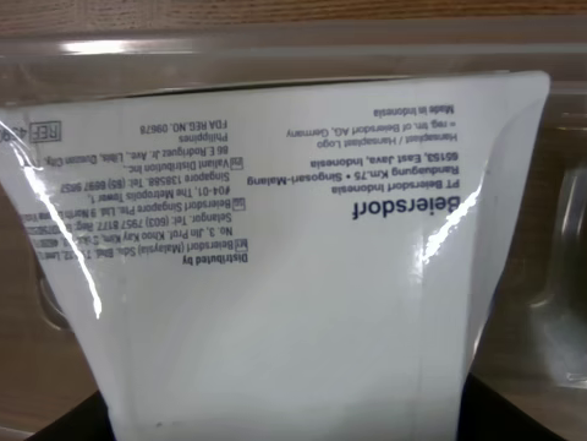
**Question:** Point column 547, row 379 — depth?
**Answer:** 170 millimeters.

**Question:** Point column 223, row 361 — depth?
**Answer:** 64 millimeters.

**Question:** Point column 455, row 279 — depth?
**Answer:** 62 millimeters.

**Question:** Point column 250, row 34 — depth?
**Answer:** 170 millimeters.

**Question:** Point column 394, row 21 — depth?
**Answer:** 158 millimeters.

**Question:** Point column 290, row 234 — depth?
**Answer:** 61 millimeters.

**Question:** i need the depth for point column 184, row 183
**Answer:** 60 millimeters.

